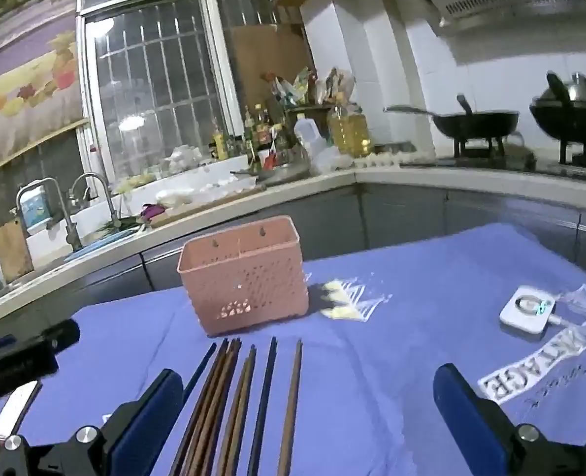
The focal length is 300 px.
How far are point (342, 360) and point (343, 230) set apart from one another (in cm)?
78.6

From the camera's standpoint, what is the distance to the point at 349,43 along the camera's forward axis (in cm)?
122.5

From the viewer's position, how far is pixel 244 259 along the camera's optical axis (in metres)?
0.36

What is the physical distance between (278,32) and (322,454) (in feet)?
6.11

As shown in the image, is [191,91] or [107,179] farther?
[191,91]

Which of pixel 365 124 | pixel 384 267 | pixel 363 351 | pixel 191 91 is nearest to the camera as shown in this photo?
pixel 363 351

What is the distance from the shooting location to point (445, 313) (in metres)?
0.32

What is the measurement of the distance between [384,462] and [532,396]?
0.473 feet

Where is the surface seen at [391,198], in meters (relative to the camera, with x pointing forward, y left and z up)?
(0.909, -0.303, 0.131)

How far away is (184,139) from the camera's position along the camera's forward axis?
150.0cm

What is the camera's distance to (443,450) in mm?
161

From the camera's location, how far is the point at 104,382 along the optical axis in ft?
1.03

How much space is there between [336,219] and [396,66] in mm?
826

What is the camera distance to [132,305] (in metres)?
0.57

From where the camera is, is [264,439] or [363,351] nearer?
[264,439]

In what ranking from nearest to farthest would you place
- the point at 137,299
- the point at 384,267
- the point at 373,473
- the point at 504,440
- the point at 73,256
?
the point at 504,440
the point at 373,473
the point at 384,267
the point at 137,299
the point at 73,256

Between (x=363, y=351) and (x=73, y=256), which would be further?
(x=73, y=256)

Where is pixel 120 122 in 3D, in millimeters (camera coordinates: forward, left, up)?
(1321, 892, 638)

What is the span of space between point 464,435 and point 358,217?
1023 millimetres

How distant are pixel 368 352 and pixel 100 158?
1436 mm

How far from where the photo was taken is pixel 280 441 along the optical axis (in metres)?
0.20

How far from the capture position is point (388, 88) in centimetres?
127.8

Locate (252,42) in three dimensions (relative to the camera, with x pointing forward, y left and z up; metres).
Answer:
(1.405, 0.226, 1.084)
